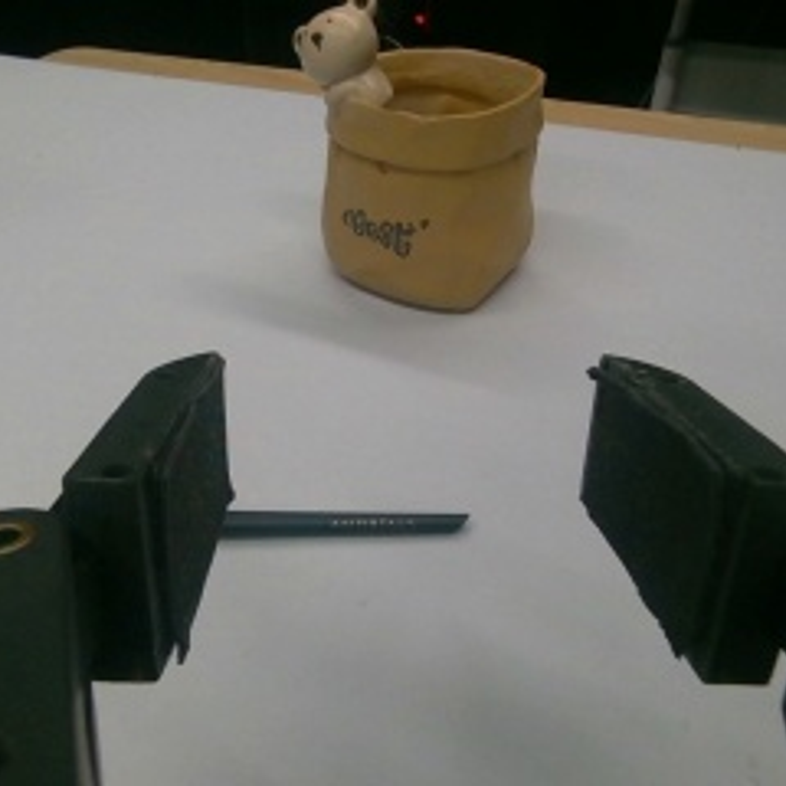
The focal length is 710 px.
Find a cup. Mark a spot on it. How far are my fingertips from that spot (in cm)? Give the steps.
Where the fingertips would meet: pixel (408, 434), depth: about 11.2 cm
Cup: pixel (430, 175), depth: about 23.9 cm
Ahead = object depth - fingertip depth = 23.9 - 11.2 = 12.7 cm
Right of the fingertips: about 1.7 cm
Down from the fingertips: about -7.9 cm
Total distance = sqrt(ahead^2 + right^2 + down^2) = sqrt(12.7^2 + 1.7^2 + (-7.9)^2) = 15.1 cm
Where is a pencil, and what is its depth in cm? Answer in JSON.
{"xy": [348, 525], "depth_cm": 19.9}
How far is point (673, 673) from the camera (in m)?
0.164
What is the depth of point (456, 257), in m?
0.257
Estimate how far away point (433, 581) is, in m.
0.188
